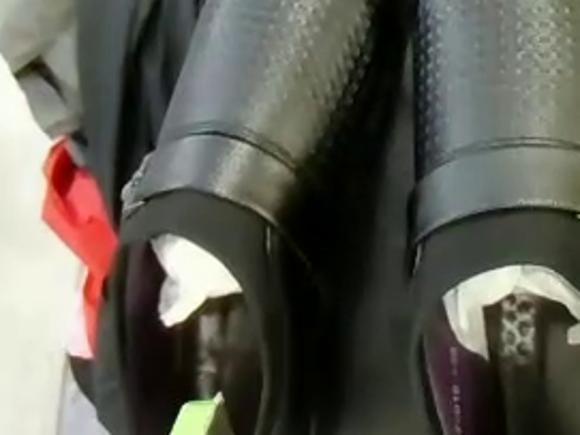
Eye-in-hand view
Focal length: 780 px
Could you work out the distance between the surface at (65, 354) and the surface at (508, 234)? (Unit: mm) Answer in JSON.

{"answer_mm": 1580}

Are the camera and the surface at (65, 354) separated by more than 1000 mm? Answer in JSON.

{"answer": true}

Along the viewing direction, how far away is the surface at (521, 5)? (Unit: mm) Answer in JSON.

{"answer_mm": 220}

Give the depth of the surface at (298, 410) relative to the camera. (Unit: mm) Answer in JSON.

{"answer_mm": 280}

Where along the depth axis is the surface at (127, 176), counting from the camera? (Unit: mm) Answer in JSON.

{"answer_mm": 829}

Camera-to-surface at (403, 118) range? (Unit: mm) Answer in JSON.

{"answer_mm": 305}

